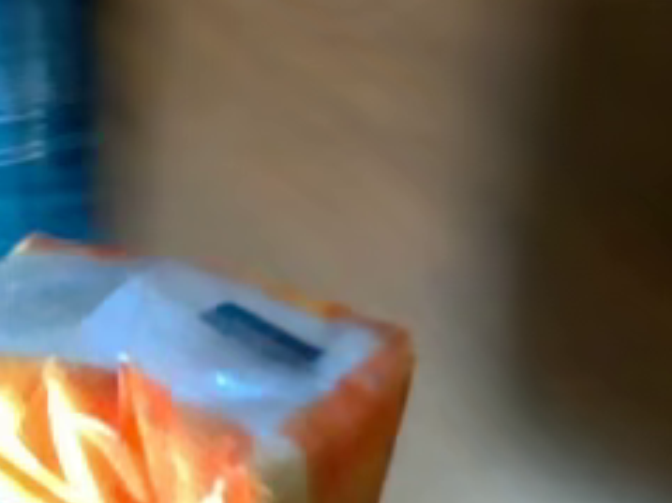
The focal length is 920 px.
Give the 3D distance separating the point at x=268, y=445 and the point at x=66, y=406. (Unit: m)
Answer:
0.030 m
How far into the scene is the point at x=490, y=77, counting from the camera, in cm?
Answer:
12.7 cm from the camera.
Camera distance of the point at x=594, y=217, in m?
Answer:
Maybe 0.120 m.
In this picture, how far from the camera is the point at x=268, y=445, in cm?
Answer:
About 7.2 cm.
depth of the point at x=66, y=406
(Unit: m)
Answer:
Estimated at 0.092 m.
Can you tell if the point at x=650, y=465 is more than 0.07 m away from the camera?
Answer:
yes
